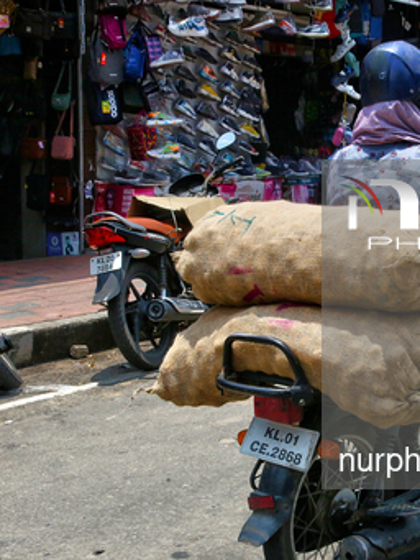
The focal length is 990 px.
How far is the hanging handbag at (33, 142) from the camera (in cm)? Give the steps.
Endpoints: (31, 122), (31, 160)
True span ≈ 36.8 cm
Apparent span = 160 - 122 = 38 px
Distance = focal length * true span / apparent span = 990 * 36.8 / 38 = 958.7 cm
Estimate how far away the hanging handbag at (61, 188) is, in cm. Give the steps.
Endpoints: (61, 176), (61, 205)
True span ≈ 29.4 cm
Apparent span = 205 - 176 = 29 px
Distance = focal length * true span / apparent span = 990 * 29.4 / 29 = 1003.7 cm
